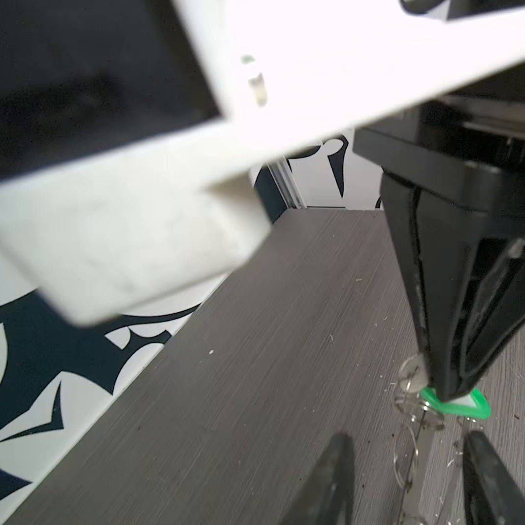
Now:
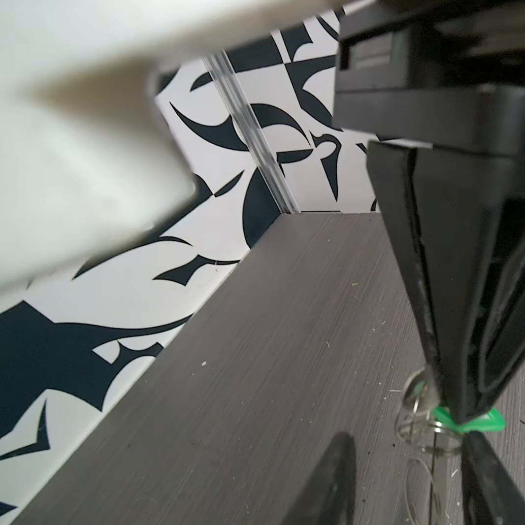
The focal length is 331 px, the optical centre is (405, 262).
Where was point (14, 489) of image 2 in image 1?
[30, 465]
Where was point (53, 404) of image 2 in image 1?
[67, 386]
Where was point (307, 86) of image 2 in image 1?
hidden
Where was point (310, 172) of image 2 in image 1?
[317, 168]
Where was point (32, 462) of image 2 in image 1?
[47, 441]
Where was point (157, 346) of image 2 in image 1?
[166, 334]
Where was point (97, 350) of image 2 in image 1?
[109, 336]
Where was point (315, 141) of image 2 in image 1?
[324, 139]
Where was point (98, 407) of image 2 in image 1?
[109, 390]
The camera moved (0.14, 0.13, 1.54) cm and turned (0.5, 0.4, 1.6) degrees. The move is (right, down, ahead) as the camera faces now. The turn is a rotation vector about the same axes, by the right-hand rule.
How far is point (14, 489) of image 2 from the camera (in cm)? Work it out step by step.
Match in image 1: (30, 465)
Lens distortion: small, but non-square pixels can throw off triangulation
Estimated depth ≈ 44.1 cm
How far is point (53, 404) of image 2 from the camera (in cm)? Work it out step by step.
Match in image 1: (67, 386)
Lens distortion: small, but non-square pixels can throw off triangulation
Estimated depth ≈ 47.6 cm
